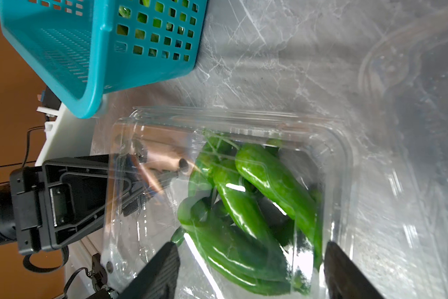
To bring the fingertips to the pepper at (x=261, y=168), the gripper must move 0.007 m right, 0.000 m up and 0.057 m forward.
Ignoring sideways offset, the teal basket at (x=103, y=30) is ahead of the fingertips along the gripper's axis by 0.082 m.
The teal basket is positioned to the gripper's left.
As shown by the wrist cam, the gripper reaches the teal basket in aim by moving up.
